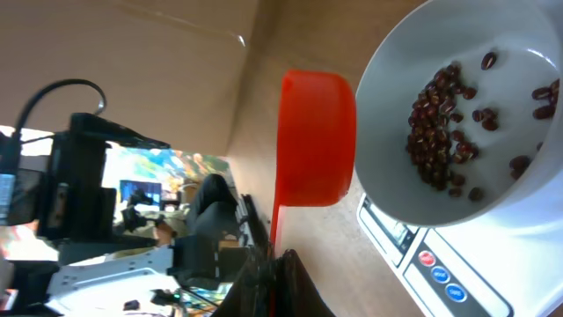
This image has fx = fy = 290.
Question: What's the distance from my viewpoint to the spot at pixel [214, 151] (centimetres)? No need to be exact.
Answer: 105cm

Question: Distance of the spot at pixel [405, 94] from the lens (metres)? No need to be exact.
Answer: 0.20m

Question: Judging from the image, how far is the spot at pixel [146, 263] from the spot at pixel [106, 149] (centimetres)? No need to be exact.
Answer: 27cm

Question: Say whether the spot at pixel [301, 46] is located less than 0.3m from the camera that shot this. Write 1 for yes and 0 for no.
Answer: 0

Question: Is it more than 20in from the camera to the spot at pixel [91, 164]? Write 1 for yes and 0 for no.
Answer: 0

